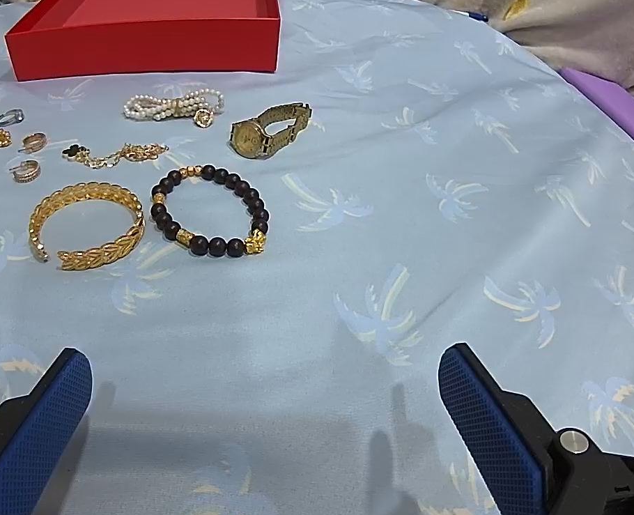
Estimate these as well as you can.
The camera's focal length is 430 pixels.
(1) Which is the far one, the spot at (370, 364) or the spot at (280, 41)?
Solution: The spot at (280, 41)
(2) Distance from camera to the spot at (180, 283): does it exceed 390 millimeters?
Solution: No
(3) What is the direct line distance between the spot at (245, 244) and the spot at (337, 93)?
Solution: 194 millimeters
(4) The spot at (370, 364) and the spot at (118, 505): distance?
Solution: 104 millimeters
